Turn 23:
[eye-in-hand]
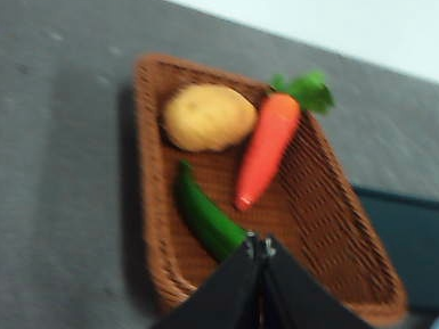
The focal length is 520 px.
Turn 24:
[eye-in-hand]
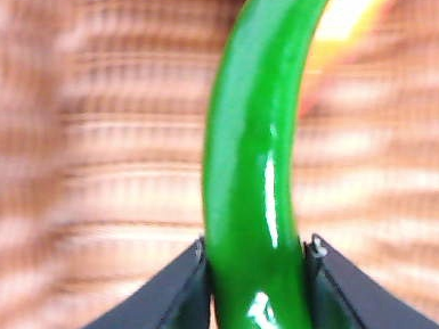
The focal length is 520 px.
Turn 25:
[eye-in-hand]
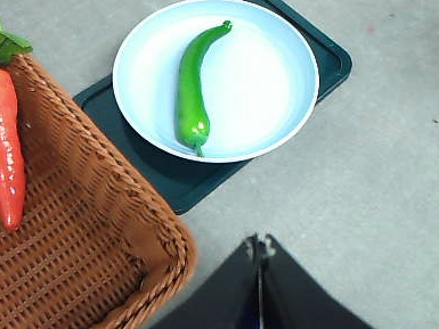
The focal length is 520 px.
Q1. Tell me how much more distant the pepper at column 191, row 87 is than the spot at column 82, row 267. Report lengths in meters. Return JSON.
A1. {"answer_m": 0.067}

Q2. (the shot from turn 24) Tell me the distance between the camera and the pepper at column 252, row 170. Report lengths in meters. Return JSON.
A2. {"answer_m": 0.114}

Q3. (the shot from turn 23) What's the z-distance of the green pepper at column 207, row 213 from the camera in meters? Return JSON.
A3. {"answer_m": 0.406}

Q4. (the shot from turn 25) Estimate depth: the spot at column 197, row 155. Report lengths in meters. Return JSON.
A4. {"answer_m": 0.480}

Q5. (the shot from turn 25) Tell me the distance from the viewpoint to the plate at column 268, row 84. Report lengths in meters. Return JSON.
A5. {"answer_m": 0.527}

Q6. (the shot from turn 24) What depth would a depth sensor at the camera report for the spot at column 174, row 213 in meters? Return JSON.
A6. {"answer_m": 0.206}

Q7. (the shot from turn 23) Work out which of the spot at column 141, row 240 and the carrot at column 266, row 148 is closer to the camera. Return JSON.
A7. {"answer": "spot at column 141, row 240"}

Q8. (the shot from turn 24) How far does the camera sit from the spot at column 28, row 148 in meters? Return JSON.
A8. {"answer_m": 0.177}

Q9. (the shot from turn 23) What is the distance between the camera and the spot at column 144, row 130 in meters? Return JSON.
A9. {"answer_m": 0.413}

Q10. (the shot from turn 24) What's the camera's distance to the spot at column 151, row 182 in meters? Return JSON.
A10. {"answer_m": 0.205}

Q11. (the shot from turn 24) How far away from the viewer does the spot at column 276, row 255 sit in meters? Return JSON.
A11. {"answer_m": 0.113}

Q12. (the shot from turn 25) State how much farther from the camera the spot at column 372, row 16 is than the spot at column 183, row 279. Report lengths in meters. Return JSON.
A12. {"answer_m": 0.210}

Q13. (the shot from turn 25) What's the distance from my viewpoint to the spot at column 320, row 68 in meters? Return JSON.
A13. {"answer_m": 0.541}

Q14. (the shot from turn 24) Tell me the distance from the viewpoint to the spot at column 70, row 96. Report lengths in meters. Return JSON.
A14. {"answer_m": 0.196}

